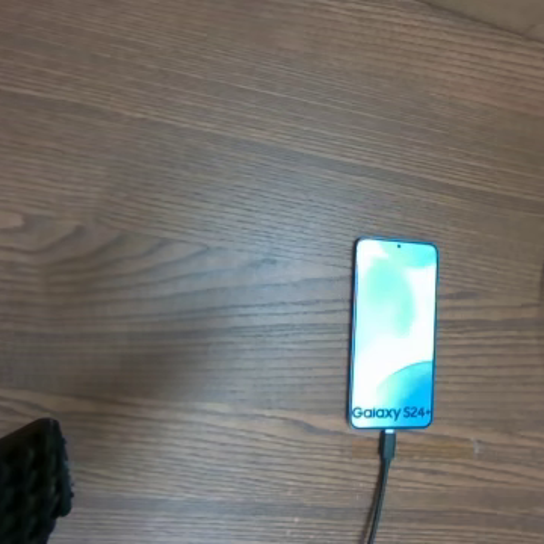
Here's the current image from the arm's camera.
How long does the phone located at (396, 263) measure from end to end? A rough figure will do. I'd say 0.16 metres.
